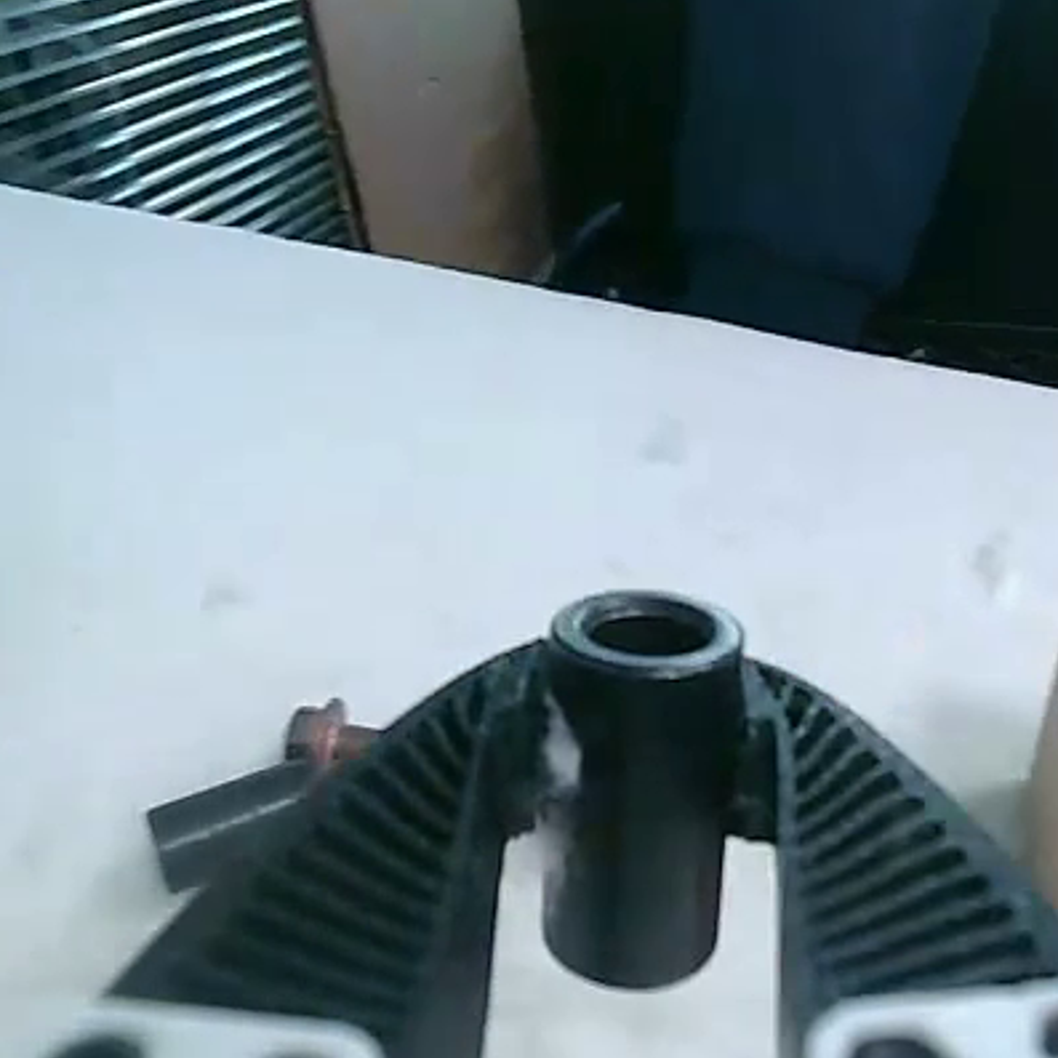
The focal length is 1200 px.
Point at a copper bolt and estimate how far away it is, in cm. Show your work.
Location: (323, 736)
Edges: (285, 745), (360, 725)
Span in pixels = sqrt((360 - 285)^2 + (745 - 725)^2) = 78 px
True span ≈ 1.7 cm
Depth = focal length * true span / span in pixels = 1200 * 1.7 / 78 = 26.2 cm
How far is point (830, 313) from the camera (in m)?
0.495
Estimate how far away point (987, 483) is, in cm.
38.9
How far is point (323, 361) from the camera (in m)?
0.433
